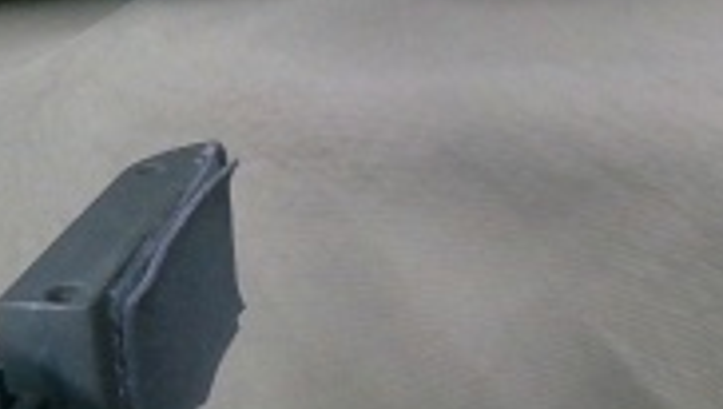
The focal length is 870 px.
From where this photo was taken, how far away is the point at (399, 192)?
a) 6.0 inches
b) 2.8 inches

a

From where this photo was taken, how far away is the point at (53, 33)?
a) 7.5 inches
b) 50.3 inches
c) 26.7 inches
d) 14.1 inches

a

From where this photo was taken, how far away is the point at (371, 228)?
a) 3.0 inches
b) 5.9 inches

b

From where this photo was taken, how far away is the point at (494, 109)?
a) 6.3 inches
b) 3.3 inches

a

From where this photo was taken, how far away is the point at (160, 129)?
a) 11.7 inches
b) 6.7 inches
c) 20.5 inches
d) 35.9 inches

b

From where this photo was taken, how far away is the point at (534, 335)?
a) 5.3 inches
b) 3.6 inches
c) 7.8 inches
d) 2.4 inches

a

